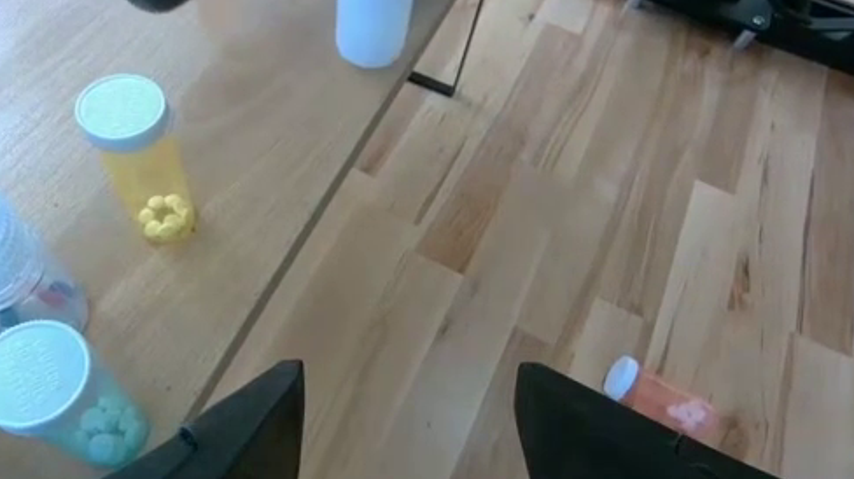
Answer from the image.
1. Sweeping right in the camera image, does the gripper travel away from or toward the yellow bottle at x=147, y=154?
away from
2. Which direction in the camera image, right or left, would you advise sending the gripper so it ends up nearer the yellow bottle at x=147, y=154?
left
